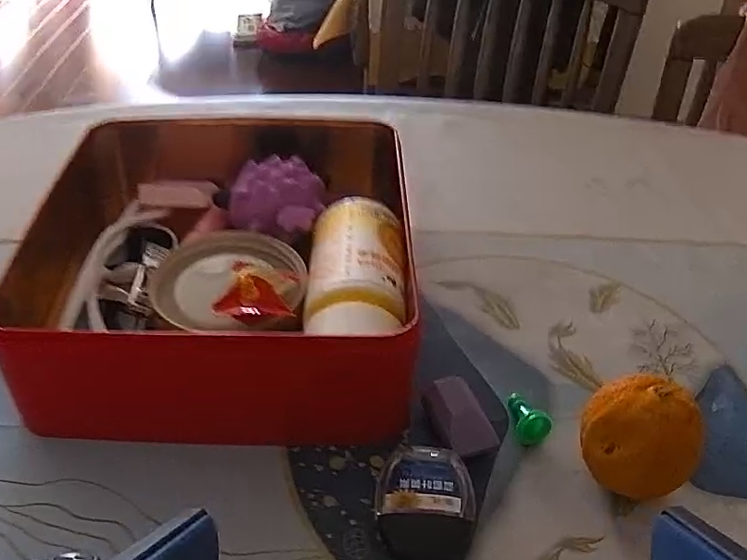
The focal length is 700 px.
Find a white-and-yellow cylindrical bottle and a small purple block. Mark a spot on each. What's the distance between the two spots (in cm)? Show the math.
White-and-yellow cylindrical bottle: at (356, 266), depth ≈ 29.7 cm
Small purple block: at (462, 416), depth ≈ 29.8 cm
Difference across the image ≈ 7.9 cm
Depth difference = 29.8 - 29.7 = 0.1 cm
Total distance = √(difference across the image² + depth difference²) = √(7.9² + 0.1²) = 7.9 cm
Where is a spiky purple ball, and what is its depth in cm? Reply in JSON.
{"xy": [277, 192], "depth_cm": 34.4}
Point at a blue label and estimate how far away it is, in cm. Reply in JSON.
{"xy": [427, 504], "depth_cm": 26.2}
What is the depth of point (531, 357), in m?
0.351
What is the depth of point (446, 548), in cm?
25.6
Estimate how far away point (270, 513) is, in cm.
26.8
